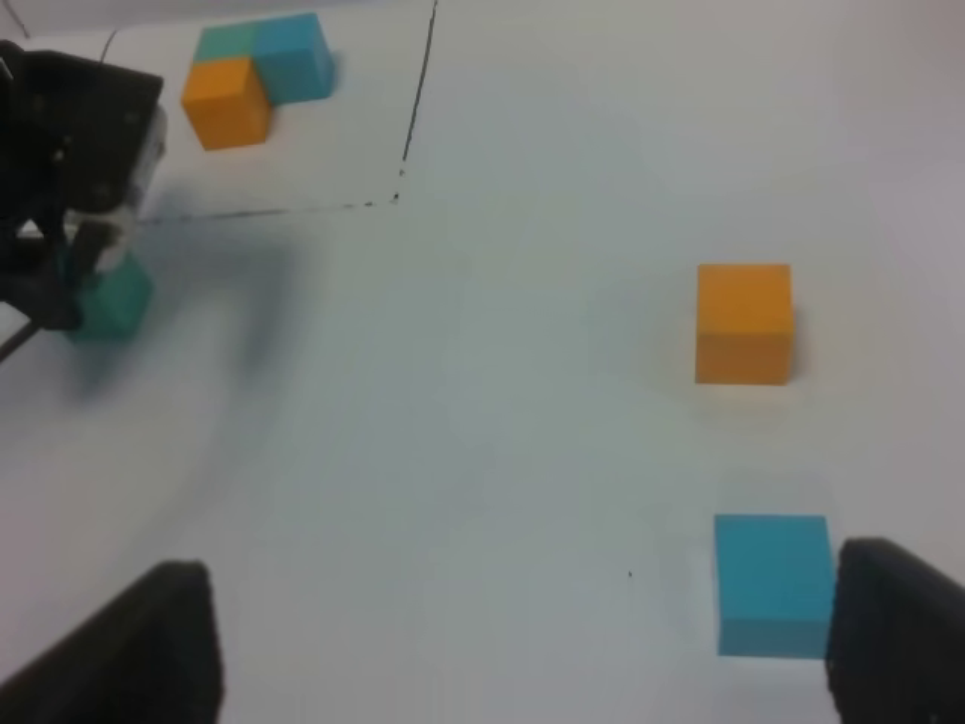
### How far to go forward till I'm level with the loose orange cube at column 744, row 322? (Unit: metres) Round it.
0.25

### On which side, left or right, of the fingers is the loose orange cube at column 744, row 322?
right

